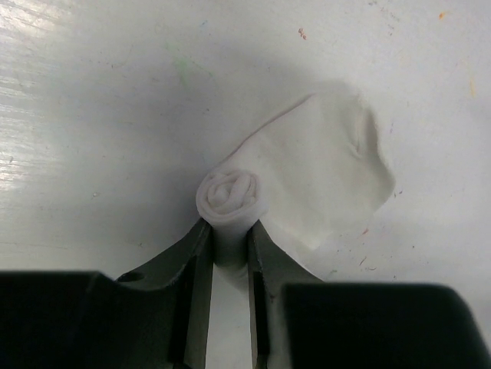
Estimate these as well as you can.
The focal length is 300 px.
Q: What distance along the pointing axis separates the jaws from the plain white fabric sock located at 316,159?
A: 49 mm
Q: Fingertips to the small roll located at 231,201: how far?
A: 16 mm
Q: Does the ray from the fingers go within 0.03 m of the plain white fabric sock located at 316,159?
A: No
